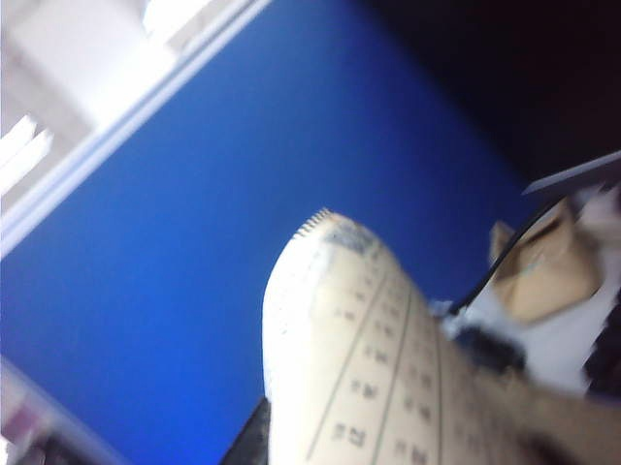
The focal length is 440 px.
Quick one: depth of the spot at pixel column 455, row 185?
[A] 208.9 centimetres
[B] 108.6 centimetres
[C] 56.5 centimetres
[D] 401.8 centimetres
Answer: C
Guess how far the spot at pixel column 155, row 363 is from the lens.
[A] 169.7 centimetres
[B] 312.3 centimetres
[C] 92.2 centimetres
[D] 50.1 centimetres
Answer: D
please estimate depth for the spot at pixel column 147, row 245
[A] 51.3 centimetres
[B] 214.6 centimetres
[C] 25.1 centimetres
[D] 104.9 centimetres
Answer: A
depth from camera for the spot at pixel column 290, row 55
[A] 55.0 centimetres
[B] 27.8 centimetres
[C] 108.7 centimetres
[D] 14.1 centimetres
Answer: A
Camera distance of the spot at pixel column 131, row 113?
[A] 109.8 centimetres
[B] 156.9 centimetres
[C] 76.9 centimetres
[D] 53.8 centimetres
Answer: D
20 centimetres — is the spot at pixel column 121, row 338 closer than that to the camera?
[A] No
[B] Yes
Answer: A
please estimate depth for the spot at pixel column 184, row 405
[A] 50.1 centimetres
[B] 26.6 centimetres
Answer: A
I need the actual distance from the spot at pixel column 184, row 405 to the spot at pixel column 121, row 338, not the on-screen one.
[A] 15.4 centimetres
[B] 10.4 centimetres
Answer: B
